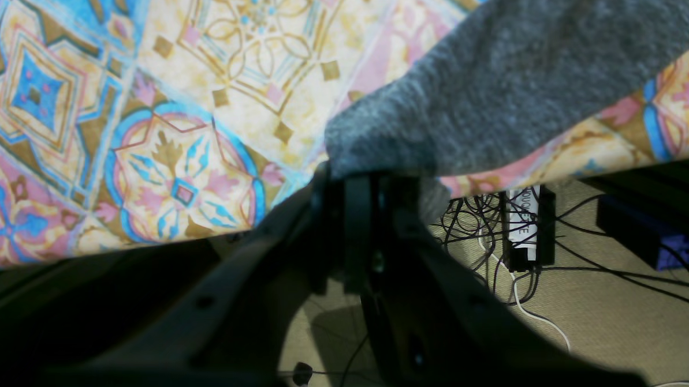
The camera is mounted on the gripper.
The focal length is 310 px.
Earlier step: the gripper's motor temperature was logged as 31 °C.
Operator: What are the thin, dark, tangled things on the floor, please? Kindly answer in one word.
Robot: Cables
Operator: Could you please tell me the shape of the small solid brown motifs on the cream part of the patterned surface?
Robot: They are diamond-shaped.
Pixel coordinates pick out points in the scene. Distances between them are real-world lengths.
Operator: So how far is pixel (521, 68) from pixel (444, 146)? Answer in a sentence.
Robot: The distance from pixel (521, 68) to pixel (444, 146) is 1.5 inches.
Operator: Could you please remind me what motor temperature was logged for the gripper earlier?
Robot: The logged motor temperature was 31 °C.
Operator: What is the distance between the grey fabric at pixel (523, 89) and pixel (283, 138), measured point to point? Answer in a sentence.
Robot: The real-world distance between the grey fabric at pixel (523, 89) and pixel (283, 138) is approximately 3.9 inches.
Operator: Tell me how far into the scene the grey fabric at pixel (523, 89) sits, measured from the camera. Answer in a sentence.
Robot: Judging by eye, the grey fabric at pixel (523, 89) is 4.4 inches from the camera.
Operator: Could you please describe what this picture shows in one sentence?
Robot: A dark gripper is at a piece of grey fabric lying over the edge of a surface with a colourful tile-like pattern, with tangled cables on the floor below.
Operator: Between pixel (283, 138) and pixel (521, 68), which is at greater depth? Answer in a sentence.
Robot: As for pixel (283, 138) and pixel (521, 68), the farther away is pixel (283, 138).
